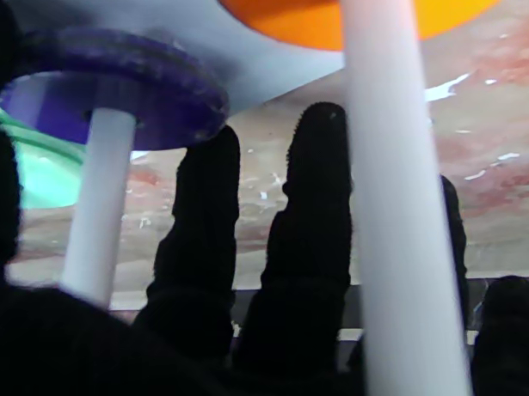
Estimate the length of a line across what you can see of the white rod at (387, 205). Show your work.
Real size ≈ 1.1 cm
Edges: (355, 208), (442, 200)
Size in the image = √((442 - 355)² + (208 - 200)²) = 87 px
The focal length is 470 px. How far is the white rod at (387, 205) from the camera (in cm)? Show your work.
Distance = focal length · real size / size in the image = 470 · 1.1 / 87 = 5.9 cm
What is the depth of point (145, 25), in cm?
10.9
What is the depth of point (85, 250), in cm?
10.1
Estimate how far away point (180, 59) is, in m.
0.101
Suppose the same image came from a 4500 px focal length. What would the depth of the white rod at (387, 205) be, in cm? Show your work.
Distance = focal length · real size / size in the image = 4500 · 1.1 / 87 = 56.9 cm
